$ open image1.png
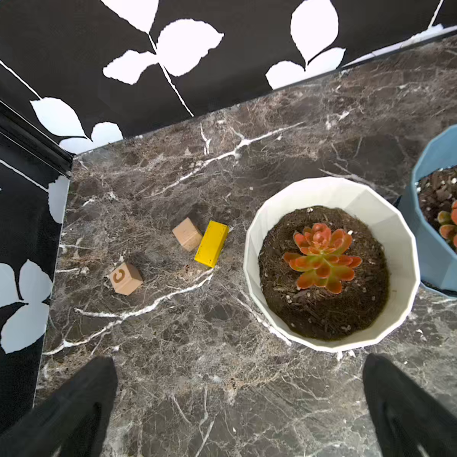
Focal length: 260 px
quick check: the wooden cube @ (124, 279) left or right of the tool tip left
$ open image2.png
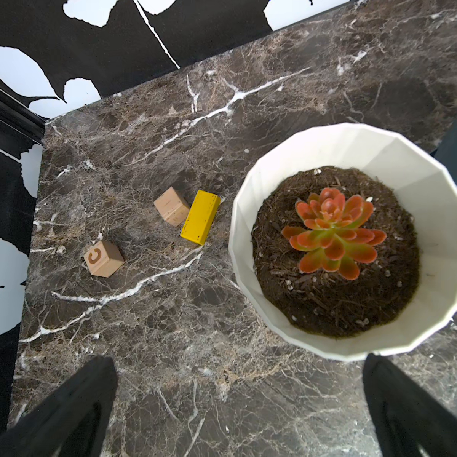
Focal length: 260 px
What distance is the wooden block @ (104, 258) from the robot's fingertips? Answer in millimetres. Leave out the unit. 270
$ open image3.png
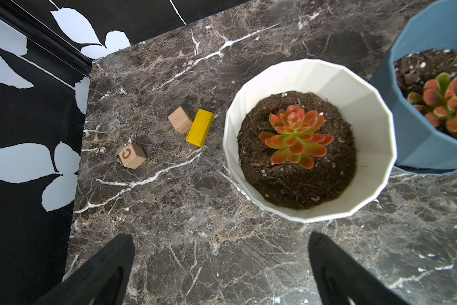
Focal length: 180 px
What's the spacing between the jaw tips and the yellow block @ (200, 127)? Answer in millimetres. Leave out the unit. 230
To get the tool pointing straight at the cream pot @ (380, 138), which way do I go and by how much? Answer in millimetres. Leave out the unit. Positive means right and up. [+132, +21]
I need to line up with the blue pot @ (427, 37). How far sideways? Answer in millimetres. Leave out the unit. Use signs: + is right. +213
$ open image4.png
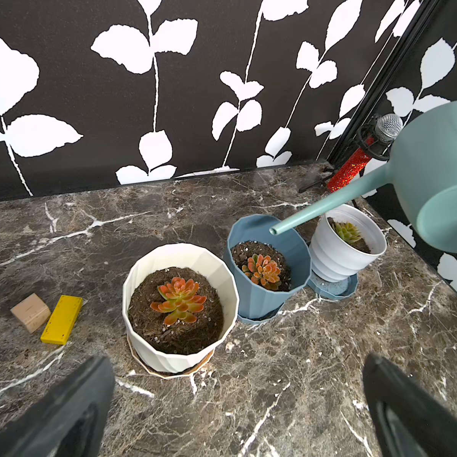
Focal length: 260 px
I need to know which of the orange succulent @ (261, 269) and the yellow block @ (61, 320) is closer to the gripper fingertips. orange succulent
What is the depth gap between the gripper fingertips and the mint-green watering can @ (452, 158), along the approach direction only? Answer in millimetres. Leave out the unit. 196
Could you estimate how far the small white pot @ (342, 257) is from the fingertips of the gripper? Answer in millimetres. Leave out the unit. 425
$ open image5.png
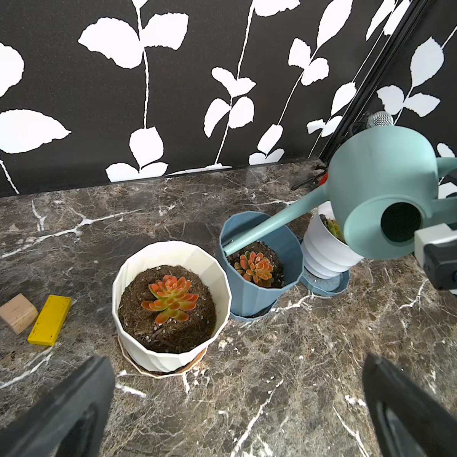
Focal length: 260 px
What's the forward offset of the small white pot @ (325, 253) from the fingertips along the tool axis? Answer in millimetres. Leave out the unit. 346
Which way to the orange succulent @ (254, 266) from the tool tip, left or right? right
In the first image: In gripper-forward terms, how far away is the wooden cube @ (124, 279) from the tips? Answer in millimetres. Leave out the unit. 224
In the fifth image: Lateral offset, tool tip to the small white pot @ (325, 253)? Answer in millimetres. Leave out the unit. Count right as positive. +168
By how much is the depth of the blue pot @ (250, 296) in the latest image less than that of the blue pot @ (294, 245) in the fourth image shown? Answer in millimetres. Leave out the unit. 71
